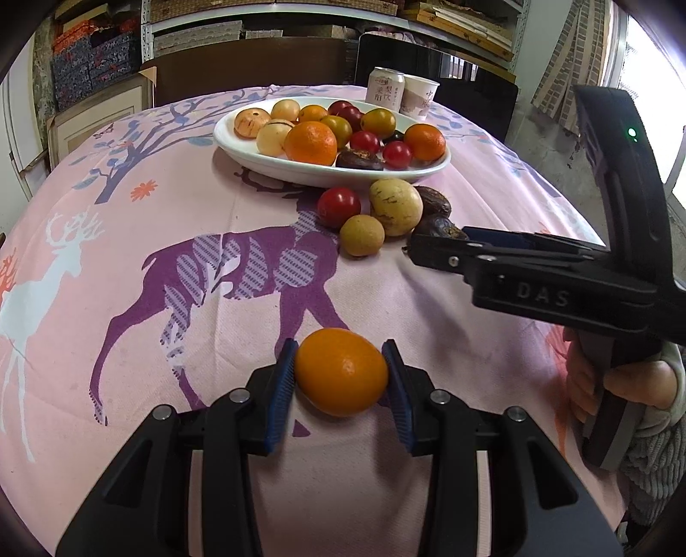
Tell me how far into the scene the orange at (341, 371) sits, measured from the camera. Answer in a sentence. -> The orange at (341, 371) appears at a camera distance of 3.7 in.
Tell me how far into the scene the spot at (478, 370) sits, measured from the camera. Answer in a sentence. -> The spot at (478, 370) appears at a camera distance of 5.1 in.
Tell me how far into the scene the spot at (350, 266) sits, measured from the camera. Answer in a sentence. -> The spot at (350, 266) appears at a camera distance of 6.6 in.
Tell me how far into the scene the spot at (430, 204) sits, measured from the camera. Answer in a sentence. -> The spot at (430, 204) appears at a camera distance of 7.5 in.
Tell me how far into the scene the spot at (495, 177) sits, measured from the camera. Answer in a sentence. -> The spot at (495, 177) appears at a camera distance of 11.3 in.
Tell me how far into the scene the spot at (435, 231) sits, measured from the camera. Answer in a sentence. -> The spot at (435, 231) appears at a camera distance of 6.7 in.
